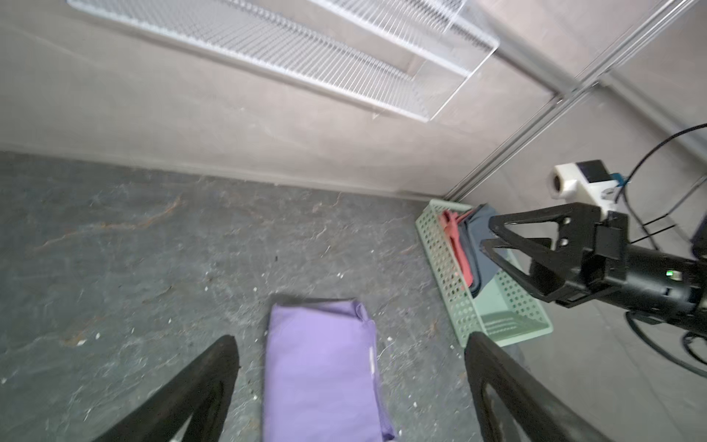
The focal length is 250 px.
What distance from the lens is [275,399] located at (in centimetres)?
35.3

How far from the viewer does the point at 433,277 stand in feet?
2.059

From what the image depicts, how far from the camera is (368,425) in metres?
0.388

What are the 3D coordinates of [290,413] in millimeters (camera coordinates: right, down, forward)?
(-90, 271, 353)

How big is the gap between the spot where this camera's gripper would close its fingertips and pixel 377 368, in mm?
411

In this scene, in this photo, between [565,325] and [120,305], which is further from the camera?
[565,325]

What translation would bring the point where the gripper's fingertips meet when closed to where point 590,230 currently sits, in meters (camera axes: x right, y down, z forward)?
(0.211, -0.034, 0.125)

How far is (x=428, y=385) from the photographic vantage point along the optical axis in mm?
469

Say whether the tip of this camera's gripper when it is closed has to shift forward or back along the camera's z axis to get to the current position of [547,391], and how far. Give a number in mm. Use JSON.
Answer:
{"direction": "back", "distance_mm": 29}

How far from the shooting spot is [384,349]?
0.467m

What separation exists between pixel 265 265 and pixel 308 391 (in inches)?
7.99

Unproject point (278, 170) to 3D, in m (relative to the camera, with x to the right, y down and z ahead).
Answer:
(-0.177, -0.087, 0.578)

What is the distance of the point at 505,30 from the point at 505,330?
631 mm

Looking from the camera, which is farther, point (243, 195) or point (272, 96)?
point (243, 195)

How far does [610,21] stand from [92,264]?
967 millimetres

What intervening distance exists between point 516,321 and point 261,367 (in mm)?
645

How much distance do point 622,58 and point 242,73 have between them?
2.524 ft

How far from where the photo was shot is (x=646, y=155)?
0.474 meters

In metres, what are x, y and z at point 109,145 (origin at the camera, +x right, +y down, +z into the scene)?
(-0.428, -0.106, 0.431)

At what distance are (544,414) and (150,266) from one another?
473 millimetres

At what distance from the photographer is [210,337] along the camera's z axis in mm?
359

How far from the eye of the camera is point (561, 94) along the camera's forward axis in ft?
1.913

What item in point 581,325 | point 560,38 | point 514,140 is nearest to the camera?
point 560,38

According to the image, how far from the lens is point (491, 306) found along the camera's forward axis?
66.5 cm

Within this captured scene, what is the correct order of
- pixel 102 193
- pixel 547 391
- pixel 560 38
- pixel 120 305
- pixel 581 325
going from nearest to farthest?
pixel 547 391
pixel 120 305
pixel 102 193
pixel 560 38
pixel 581 325

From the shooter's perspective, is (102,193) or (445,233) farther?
(445,233)

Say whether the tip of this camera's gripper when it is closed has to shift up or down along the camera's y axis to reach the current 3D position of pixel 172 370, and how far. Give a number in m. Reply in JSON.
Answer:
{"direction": "down", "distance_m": 0.145}
